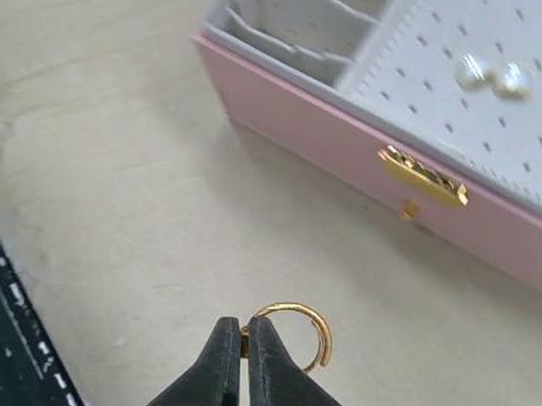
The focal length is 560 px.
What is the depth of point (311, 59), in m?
0.229
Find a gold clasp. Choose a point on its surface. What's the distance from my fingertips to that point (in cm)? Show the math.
Where the fingertips would meet: pixel (244, 327), depth ≈ 15.0 cm
Gold clasp: pixel (410, 172), depth ≈ 21.8 cm
Forward = object depth − fingertip depth = 21.8 − 15.0 = 6.8 cm
Right of the fingertips ≈ 6.5 cm
Down from the fingertips ≈ -5.4 cm
Distance = √(forward² + right² + down²) = √(6.8² + 6.5² + (-5.4)²) = 10.8 cm
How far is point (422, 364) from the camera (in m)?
0.274
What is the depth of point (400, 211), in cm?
27.3
